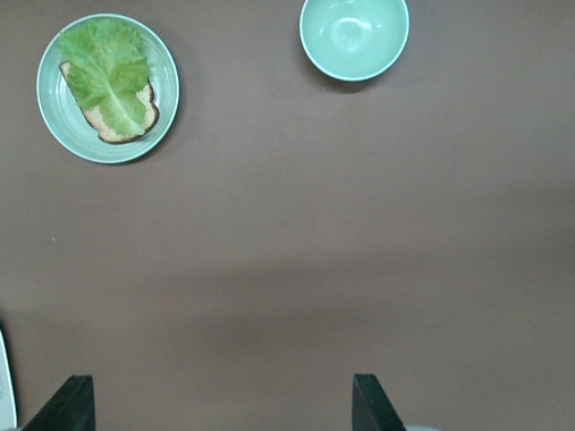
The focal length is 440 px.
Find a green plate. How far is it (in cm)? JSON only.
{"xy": [65, 121], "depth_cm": 61.8}
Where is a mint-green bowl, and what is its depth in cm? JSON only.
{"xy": [355, 15], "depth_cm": 57.5}
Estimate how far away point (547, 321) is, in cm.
62.2
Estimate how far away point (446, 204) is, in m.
0.612
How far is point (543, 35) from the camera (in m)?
0.579
